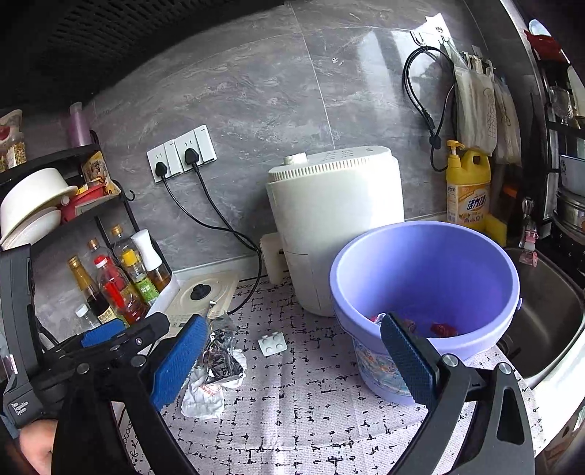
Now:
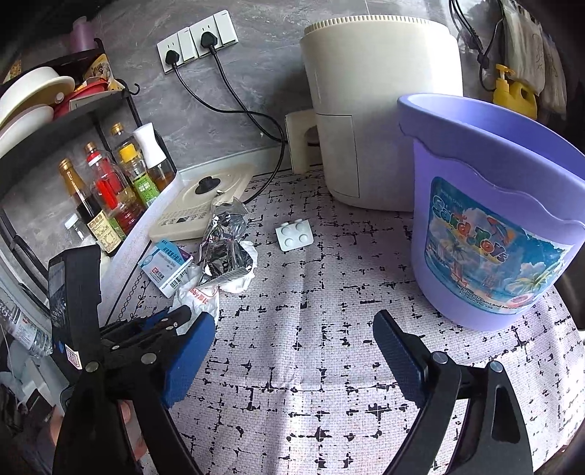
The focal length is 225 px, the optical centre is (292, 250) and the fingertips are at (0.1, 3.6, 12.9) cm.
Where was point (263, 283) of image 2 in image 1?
[252, 380]
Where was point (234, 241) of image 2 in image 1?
[228, 354]
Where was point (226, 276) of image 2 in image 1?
[225, 379]
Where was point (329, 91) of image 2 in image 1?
[290, 235]
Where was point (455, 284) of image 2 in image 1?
[377, 382]
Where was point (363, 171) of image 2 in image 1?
[321, 294]
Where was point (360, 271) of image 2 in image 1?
[321, 369]
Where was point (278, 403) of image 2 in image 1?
[268, 458]
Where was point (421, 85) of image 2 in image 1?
[362, 222]
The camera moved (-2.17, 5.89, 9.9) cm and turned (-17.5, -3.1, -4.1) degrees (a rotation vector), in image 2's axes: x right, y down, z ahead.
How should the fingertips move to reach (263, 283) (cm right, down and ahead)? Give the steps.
Same point in image 1: (252, 380)
Lens distortion: too large to triangulate
Depth by eye ≈ 24.8 cm
Right of the camera = (x - centre x) · depth / focal length = (263 - 292) · 24.8 / 225 = -3.2 cm
Down from the camera = (y - centre y) · depth / focal length = (283 - 250) · 24.8 / 225 = 3.6 cm
From the fingertips = (right, down, depth) - fingertips = (-3.2, 3.6, 24.8) - (0.1, 3.6, 12.9) = (-3.3, 0.0, 11.9) cm
Between the fingers? no
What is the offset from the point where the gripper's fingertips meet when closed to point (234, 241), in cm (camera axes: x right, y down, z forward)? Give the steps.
Same point in image 1: (228, 354)
Lens distortion: too large to triangulate
Depth by eye ≈ 23.3 cm
Right of the camera ≈ -6.2 cm
Down from the camera ≈ -1.0 cm
From the fingertips = (right, down, depth) - fingertips = (-6.2, -1.0, 23.3) - (0.1, 3.6, 12.9) = (-6.3, -4.6, 10.4) cm
Between the fingers? no
